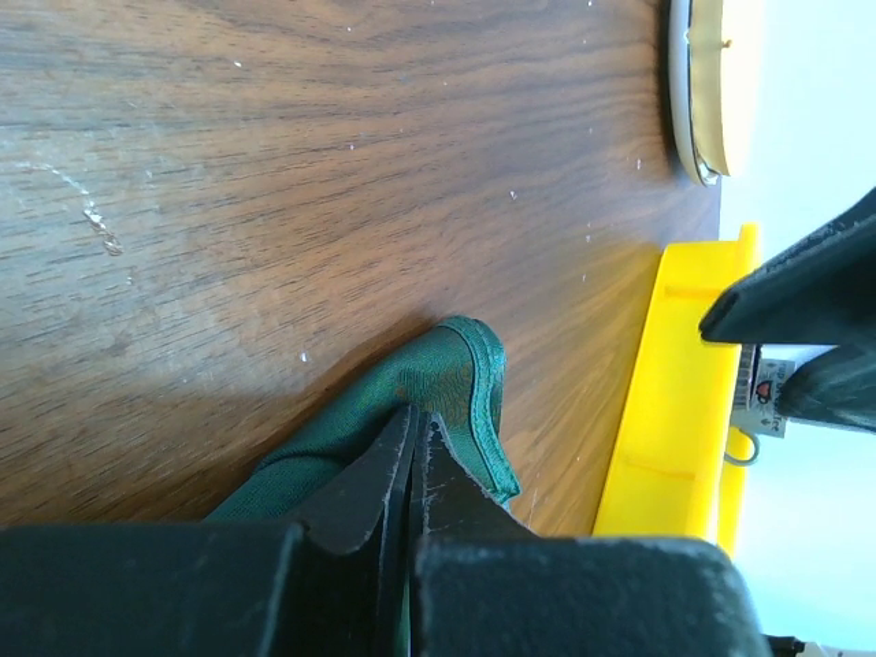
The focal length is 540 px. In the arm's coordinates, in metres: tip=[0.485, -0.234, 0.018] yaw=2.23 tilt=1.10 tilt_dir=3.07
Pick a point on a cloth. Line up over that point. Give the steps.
Cloth: pixel (448, 372)
Going straight down, the gripper lands at: (391, 415)
Gap right in the image ≈ 0.008 m
Gap up in the image ≈ 0.013 m
Image right, in the arm's axes = (cos(yaw), sin(yaw)) = (cos(2.23), sin(2.23)) = (-0.612, 0.790)
Image up, in the arm's axes = (-sin(yaw), cos(yaw)) = (-0.790, -0.612)
Move = gap right · image right + gap up · image up = 0.008 · (-0.612, 0.790) + 0.013 · (-0.790, -0.612) = (-0.015, -0.002) m
Target = tip + move = (0.485, -0.234) + (-0.015, -0.002) = (0.470, -0.236) m
Distance to move = √((-0.015)² + (-0.002)²) = 0.015 m
Lined up before the move (within 0.02 m)? 0.015 < 0.02, so yes
